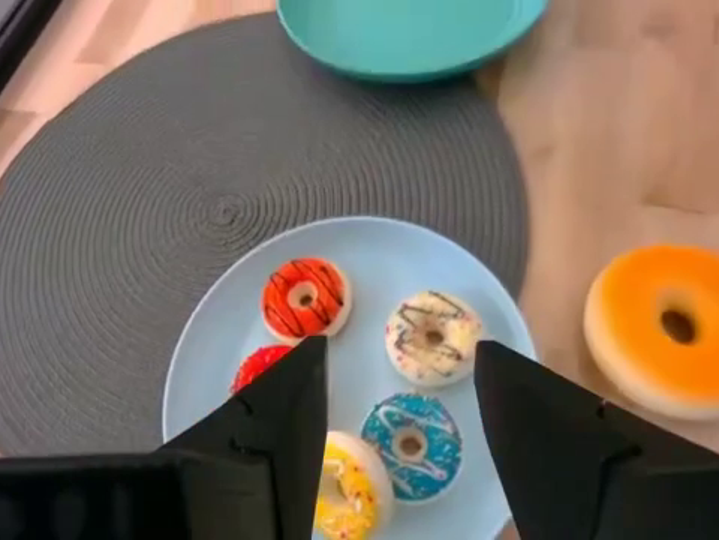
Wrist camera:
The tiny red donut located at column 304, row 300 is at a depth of 26 cm.
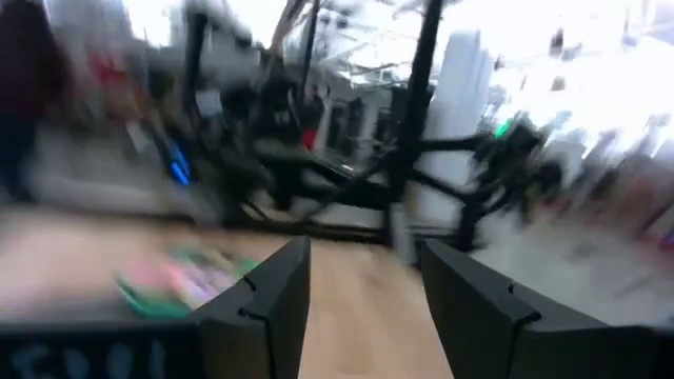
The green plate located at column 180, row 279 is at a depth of 41 cm.
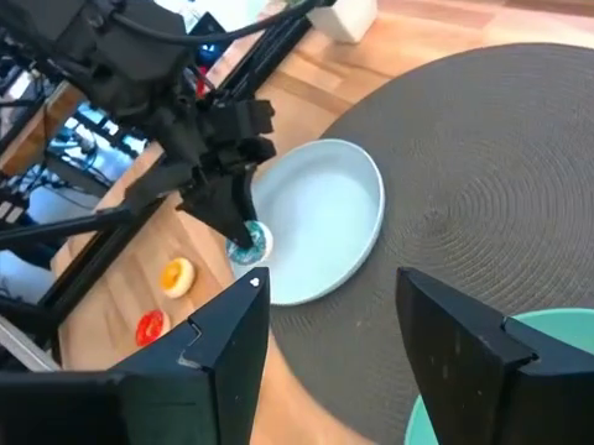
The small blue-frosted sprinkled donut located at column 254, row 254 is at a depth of 40 cm.
